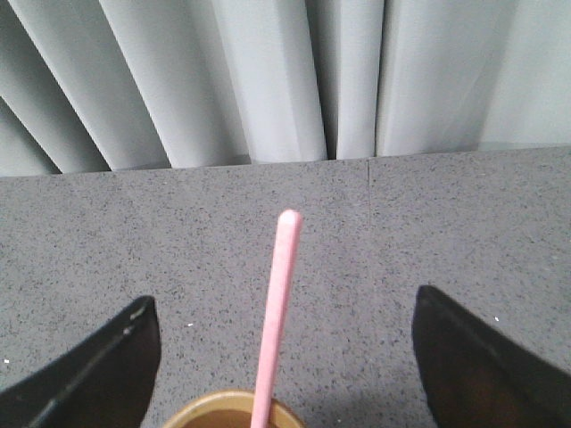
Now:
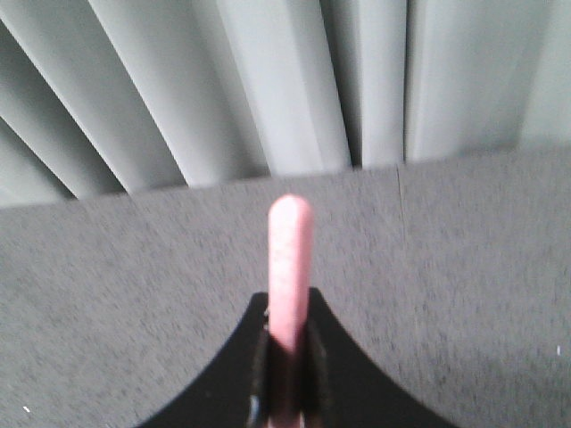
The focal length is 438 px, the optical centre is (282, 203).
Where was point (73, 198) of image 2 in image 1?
[58, 172]
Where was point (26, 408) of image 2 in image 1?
[5, 360]
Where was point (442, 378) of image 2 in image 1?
[395, 339]
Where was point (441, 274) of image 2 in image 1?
[400, 253]
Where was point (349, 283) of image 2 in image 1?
[318, 258]
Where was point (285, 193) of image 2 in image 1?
[264, 179]
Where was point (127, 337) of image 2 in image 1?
[107, 299]
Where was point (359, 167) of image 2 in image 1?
[333, 159]
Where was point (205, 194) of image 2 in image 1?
[188, 175]
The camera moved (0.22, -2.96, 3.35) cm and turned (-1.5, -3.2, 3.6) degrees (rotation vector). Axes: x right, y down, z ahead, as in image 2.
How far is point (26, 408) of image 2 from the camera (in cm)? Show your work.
Same point in image 1: (5, 360)
Lens distortion: small
Without the rotation = (5, 360) rotated by (1.5, 3.2, -3.6) degrees = (50, 358)
Shift in y = 358 - 408 = -50 px
Pixels from centre = 358 - 203 = 155 px
Depth = (focal length * move down - pixels from centre * move ahead) / shift = (438 * (-2.96) - 155 * 3.35) / (-50) = (-1296.48 - 519.25) / (-50) = -1815.73 / (-50) = 36.3 cm
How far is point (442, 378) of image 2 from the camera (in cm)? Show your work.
Same point in image 1: (395, 339)
Lens distortion: small
Without the rotation = (395, 339) rotated by (1.5, 3.2, -3.6) degrees = (429, 321)
Shift in y = 321 - 378 = -57 px
Pixels from centre = 321 - 203 = 118 px
Depth = (focal length * move down - pixels from centre * move ahead) / shift = (438 * (-2.96) - 118 * 3.35) / (-57) = (-1296.48 - 395.3) / (-57) = -1691.78 / (-57) = 29.7 cm
